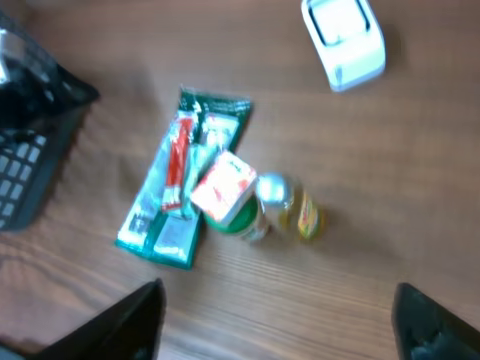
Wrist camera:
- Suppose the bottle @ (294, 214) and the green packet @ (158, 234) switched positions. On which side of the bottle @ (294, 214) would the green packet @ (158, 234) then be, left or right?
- Right.
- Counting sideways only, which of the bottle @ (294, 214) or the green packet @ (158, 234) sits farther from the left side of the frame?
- The bottle.
